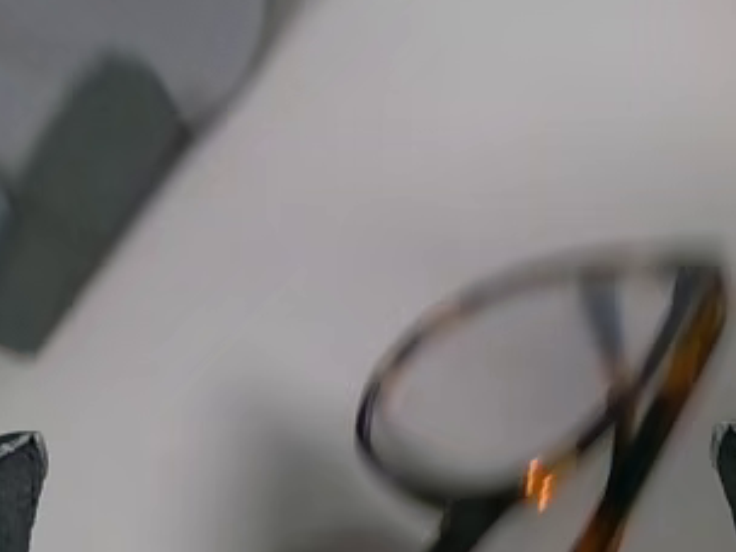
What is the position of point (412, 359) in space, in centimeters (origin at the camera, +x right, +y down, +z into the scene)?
(0.7, 1.4, 15.9)

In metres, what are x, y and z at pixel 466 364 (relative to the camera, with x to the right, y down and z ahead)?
(0.016, 0.015, 0.157)

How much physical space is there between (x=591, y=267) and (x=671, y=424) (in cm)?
3.1

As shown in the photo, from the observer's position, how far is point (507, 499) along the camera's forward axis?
14.4cm

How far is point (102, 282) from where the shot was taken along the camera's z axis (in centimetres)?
17.4

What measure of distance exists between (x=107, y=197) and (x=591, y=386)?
9.6cm

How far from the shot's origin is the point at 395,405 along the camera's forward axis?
15.5 cm

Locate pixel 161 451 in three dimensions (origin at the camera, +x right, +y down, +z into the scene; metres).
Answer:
(-0.034, 0.029, 0.154)

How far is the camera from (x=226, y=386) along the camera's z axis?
160 millimetres

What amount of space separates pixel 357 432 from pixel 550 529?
3.4cm

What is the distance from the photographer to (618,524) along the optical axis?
0.140 meters

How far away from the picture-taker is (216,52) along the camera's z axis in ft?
0.663

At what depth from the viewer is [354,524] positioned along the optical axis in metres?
0.144

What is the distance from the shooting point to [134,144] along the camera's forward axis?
7.36 inches

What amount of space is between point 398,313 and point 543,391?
0.028 metres

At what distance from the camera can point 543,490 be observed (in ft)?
0.474
